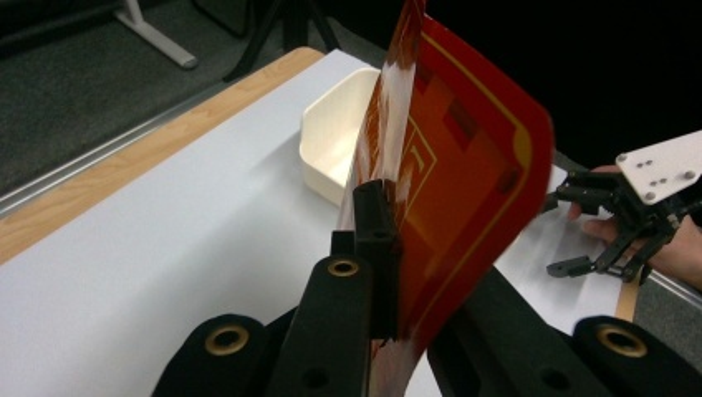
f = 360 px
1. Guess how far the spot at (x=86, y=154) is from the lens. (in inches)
Roughly 46.0 in.
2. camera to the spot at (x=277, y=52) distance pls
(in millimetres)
Looks like 1646 mm.
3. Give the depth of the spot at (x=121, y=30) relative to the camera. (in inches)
Depth: 62.6 in.
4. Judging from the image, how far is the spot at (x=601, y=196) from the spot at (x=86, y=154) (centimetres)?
My estimate is 138.7 cm.
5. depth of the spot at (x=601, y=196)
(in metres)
About 0.377 m from the camera.
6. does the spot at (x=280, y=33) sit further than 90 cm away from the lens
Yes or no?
yes
